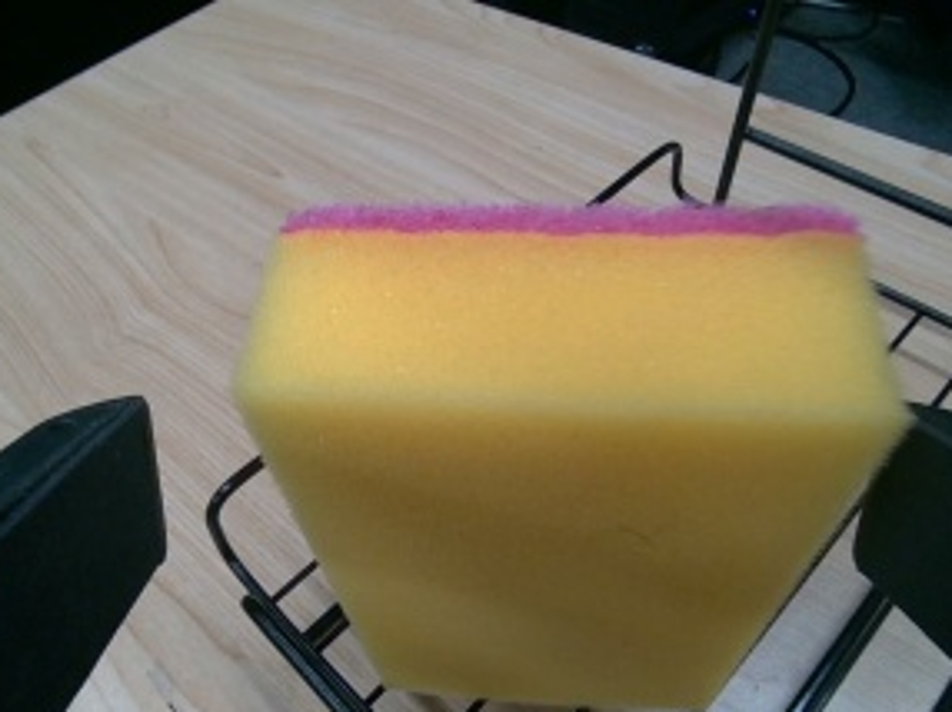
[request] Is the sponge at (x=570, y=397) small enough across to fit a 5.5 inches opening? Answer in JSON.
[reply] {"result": true}
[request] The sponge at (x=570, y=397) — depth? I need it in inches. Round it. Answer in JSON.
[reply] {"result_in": 3}
